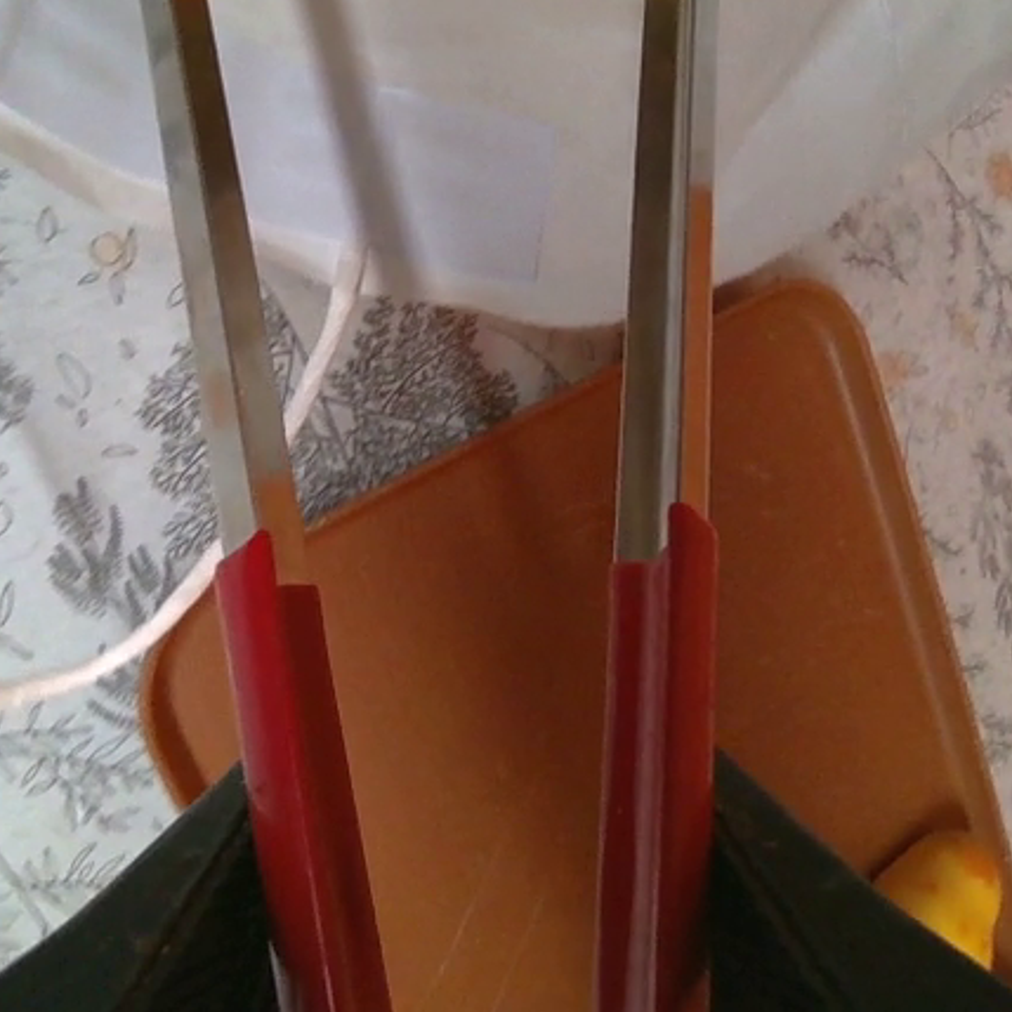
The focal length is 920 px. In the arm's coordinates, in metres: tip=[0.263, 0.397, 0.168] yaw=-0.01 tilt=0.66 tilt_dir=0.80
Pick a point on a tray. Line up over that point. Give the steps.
Tray: pixel (463, 576)
Spot straight below the gripper: (478, 780)
Error right in the picture ≈ 0.077 m
Error up in the picture ≈ 0.001 m
Picture right, in the arm's axes = (cos(yaw), sin(yaw)) = (cos(-0.01), sin(-0.01)) = (1.000, -0.010)
Picture up, in the arm's axes = (-sin(yaw), cos(yaw)) = (0.010, 1.000)
Move = error right · picture right + error up · picture up = 0.077 · (1.000, -0.010) + 0.001 · (0.010, 1.000) = (0.077, 0.000) m
New position = tip + move = (0.263, 0.397) + (0.077, 0.000) = (0.340, 0.397) m
Length of the move = √(0.077² + 0.000²) = 0.077 m
Lined up before moving (within 0.02 m)? 0.077 ≥ 0.02, so no
